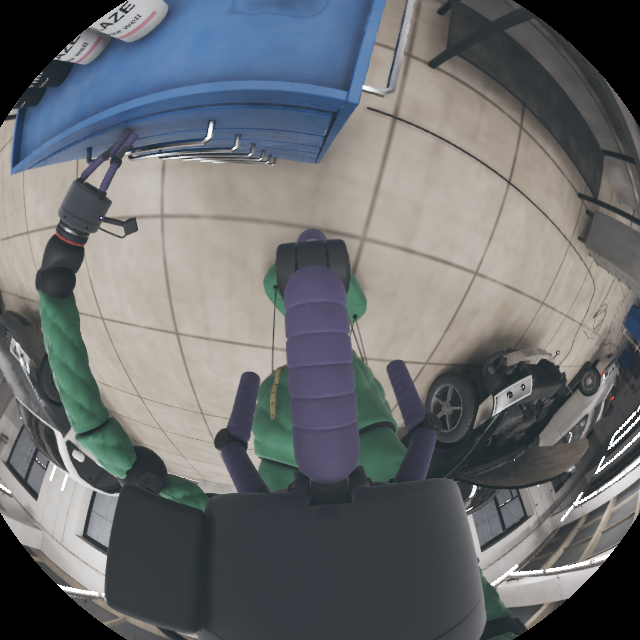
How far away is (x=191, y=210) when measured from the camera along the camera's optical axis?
40.12 inches

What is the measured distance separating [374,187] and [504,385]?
5.794ft

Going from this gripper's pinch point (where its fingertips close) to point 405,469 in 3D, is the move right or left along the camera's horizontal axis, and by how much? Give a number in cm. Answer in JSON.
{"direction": "right", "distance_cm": 3.7}

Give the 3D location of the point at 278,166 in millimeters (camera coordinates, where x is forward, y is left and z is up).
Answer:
(937, 209, 772)

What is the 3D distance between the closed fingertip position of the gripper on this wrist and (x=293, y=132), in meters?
0.35

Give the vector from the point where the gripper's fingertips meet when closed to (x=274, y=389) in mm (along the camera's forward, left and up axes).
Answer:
(446, 123, -176)

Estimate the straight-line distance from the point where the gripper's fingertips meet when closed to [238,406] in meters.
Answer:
0.06

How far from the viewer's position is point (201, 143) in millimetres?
219

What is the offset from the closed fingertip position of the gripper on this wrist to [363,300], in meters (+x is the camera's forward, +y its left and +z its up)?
(1.086, -0.239, 0.119)

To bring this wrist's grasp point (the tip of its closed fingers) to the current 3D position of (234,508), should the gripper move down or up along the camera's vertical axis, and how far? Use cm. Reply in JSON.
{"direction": "down", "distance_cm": 2.8}

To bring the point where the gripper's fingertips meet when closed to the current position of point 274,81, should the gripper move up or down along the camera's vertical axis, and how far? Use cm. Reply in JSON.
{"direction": "up", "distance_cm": 22.4}

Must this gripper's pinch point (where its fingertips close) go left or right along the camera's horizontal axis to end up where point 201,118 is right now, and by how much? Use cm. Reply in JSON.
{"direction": "left", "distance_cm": 16.1}

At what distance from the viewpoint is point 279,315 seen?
1462 mm

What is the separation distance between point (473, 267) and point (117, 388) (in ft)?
13.00

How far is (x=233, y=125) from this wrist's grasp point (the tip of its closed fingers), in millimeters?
361

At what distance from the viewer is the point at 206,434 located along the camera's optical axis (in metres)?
2.52

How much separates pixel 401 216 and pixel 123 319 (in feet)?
7.28

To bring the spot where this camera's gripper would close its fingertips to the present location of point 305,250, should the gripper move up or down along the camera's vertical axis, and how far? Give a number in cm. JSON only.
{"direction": "up", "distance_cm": 2.7}

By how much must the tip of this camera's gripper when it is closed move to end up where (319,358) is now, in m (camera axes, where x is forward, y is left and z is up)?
(-0.092, 0.000, 0.005)

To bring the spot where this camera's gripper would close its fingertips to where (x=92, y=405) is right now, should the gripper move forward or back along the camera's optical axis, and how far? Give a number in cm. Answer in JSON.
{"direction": "forward", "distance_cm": 5.5}
